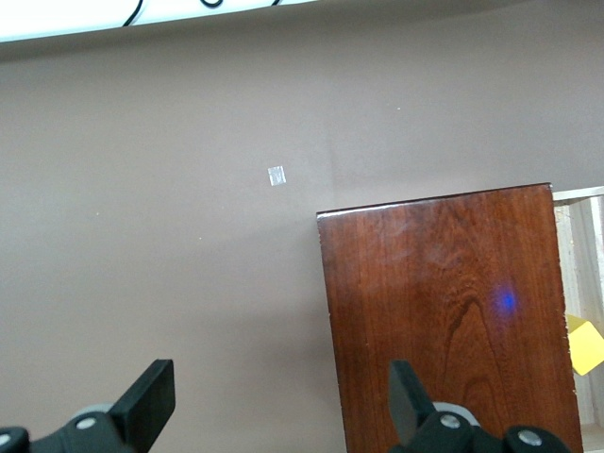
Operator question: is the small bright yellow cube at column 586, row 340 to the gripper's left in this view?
no
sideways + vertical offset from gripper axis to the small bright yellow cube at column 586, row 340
0.345 m right / 0.091 m down
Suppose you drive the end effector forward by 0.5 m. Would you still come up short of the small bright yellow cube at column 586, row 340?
no
